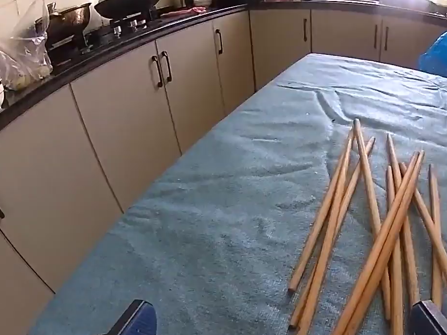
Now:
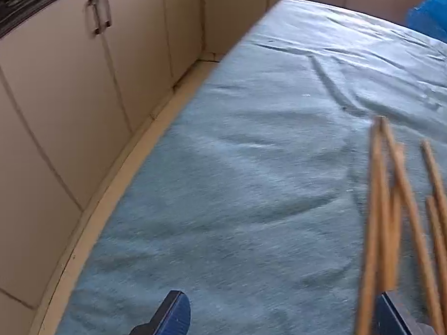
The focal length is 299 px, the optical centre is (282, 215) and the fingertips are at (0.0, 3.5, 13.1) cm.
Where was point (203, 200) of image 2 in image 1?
[223, 163]
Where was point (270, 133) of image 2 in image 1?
[275, 134]
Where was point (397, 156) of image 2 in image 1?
[362, 142]
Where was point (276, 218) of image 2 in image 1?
[268, 174]
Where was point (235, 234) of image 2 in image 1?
[238, 180]
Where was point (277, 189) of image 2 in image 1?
[273, 160]
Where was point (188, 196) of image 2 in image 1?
[214, 162]
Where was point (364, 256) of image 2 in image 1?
[325, 196]
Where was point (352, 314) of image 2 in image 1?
[309, 225]
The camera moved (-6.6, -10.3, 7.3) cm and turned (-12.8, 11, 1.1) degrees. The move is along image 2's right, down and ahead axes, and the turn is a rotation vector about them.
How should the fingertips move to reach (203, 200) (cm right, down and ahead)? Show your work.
Same point in image 1: (223, 163)
Lens distortion: small
Without the rotation = (223, 163) rotated by (12.8, -11, -1.1) degrees = (152, 86)
Disparity in y = 86 - 200 = -114 px
Pixels from centre = 86 - 215 = -129 px
Depth = (focal length * move down - pixels from centre * move ahead) / disparity = (299 * (-10.3) - (-129) * 7.3) / (-114) = (-3079.7 - (-941.7)) / (-114) = -2138 / (-114) = 18.8 cm
Right of the camera = (x - centre x) * depth / focal length = (203 - 282) * 18.8 / 299 = -5.0 cm
Down from the camera = (y - centre y) * depth / focal length = (200 - 215) * 18.8 / 299 = -0.9 cm
Offset = (right, down, depth) - fingertips = (-5.0, -0.9, 18.8) - (0.0, 3.5, 13.1) = (-5.0, -4.4, 5.7) cm
If I closed now, would that point be between the fingertips? no
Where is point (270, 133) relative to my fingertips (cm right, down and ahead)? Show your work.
Same point in image 1: (275, 134)
Lens distortion: small
Without the rotation = (275, 134) rotated by (12.8, -11, -1.1) degrees = (210, 54)
Disparity in y = 54 - 133 = -79 px
Pixels from centre = 54 - 215 = -161 px
Depth = (focal length * move down - pixels from centre * move ahead) / disparity = (299 * (-10.3) - (-161) * 7.3) / (-79) = (-3079.7 - (-1175.3)) / (-79) = -1904.4 / (-79) = 24.1 cm
Right of the camera ~ -1.1 cm
Down from the camera ~ -6.8 cm
Offset = (right, down, depth) - fingertips = (-1.1, -6.8, 24.1) - (0.0, 3.5, 13.1) = (-1.1, -10.3, 11.0) cm
If I closed now, would that point be between the fingertips? no
